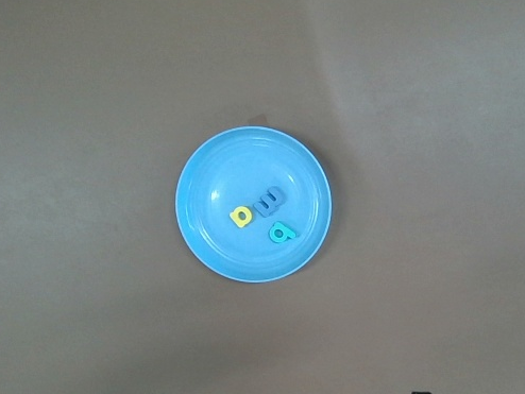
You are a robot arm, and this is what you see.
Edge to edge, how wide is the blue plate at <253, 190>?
0.197 m

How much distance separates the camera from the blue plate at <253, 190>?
0.538 m

